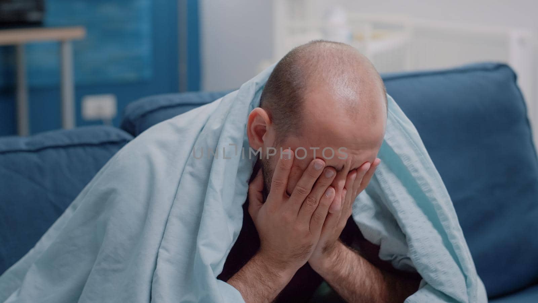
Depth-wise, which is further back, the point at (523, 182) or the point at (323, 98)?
The point at (523, 182).

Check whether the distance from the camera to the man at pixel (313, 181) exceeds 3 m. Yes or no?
No.

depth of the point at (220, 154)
1.55 m.

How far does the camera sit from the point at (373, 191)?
1.69 m.

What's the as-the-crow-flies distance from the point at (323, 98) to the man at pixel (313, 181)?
0.15 m.

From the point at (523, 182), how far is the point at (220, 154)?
0.83 m.

